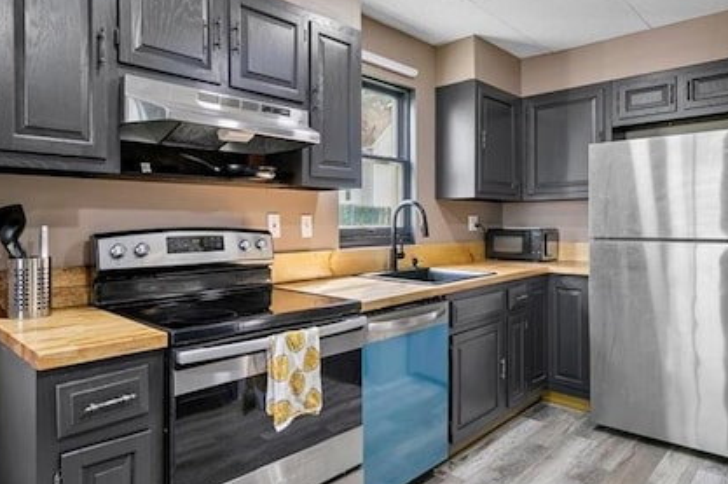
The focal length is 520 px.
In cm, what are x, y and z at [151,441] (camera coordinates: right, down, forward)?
(-59, 55, 143)

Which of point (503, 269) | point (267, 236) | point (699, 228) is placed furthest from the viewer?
point (503, 269)

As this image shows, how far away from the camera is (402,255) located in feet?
11.0

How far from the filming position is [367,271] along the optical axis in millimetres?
3098

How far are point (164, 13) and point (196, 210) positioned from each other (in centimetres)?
79

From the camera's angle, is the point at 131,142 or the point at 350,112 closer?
the point at 131,142

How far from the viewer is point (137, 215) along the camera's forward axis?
199cm

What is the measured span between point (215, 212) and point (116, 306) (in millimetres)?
615

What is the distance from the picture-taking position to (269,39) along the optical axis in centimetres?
215

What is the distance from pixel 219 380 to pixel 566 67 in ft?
11.4

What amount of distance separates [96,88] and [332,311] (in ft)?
3.64

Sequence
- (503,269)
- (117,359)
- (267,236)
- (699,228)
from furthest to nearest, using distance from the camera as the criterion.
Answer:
(503,269) → (699,228) → (267,236) → (117,359)

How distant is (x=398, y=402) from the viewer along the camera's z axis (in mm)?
2308

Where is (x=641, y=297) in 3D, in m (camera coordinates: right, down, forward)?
(1.56, 0.31, 2.99)

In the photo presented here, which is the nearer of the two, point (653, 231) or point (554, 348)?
point (653, 231)

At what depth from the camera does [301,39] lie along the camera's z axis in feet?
7.44

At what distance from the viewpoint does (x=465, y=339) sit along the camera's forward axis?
108 inches

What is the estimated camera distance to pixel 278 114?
6.51ft

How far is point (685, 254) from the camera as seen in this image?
2829 mm

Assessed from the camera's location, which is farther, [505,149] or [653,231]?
[505,149]

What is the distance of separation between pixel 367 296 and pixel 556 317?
1809 mm

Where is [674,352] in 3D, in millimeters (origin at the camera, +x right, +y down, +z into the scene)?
(1682, 591, 2908)

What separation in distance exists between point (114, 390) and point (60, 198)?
2.70ft
